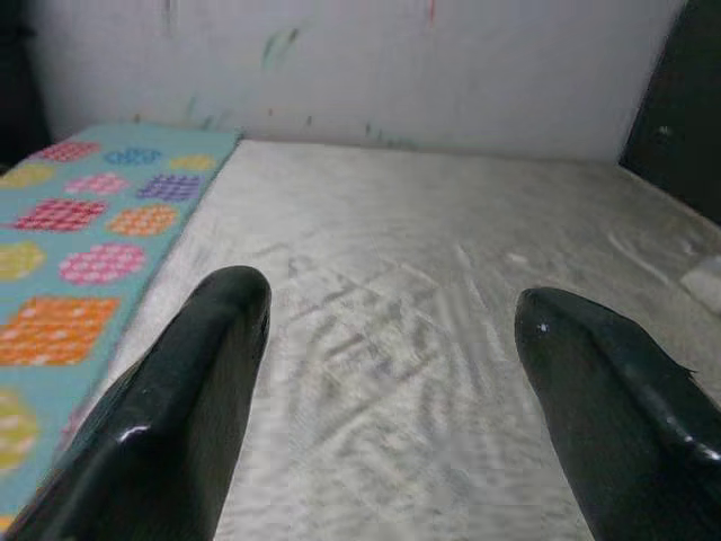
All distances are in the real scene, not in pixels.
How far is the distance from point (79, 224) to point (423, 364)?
2.278ft

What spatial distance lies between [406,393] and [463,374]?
0.089 m

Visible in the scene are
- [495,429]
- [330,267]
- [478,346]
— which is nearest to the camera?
[495,429]

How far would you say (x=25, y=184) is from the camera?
3.233ft

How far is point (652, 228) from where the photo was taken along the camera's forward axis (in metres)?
1.097

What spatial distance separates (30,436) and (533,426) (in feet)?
1.818

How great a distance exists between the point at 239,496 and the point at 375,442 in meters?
0.152

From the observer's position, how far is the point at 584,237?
101.9 cm

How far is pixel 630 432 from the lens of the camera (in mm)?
65

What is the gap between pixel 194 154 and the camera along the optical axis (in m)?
1.219

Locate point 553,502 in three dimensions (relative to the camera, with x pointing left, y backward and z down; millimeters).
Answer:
(-193, -465, 238)

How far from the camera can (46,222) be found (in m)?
0.857

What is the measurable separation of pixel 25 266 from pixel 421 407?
2.179 feet

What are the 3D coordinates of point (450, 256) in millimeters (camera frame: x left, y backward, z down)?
(-165, -885, -24)

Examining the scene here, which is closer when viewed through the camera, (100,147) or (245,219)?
(245,219)

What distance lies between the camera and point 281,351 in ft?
2.034

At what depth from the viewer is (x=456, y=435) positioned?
0.525 meters

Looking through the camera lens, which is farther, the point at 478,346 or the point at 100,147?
the point at 100,147

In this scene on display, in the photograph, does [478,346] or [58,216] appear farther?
[58,216]

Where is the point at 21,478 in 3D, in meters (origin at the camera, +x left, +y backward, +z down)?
(0.328, -0.439, 0.201)

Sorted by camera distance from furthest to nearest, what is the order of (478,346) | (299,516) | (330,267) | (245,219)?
(245,219) → (330,267) → (478,346) → (299,516)

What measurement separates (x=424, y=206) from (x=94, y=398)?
2.537ft

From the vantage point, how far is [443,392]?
58.0 centimetres
